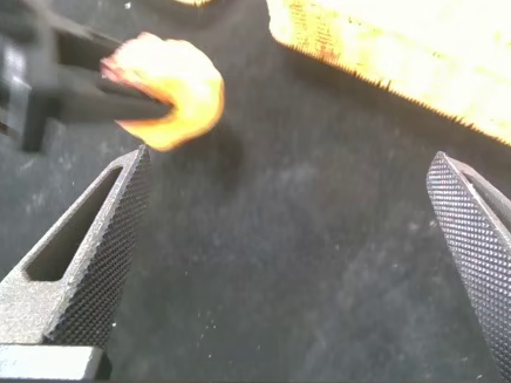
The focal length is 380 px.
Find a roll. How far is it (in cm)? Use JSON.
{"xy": [170, 90], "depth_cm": 24.4}
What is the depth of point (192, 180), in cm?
31.2
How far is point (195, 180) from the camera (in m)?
0.312
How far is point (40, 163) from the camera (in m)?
0.356
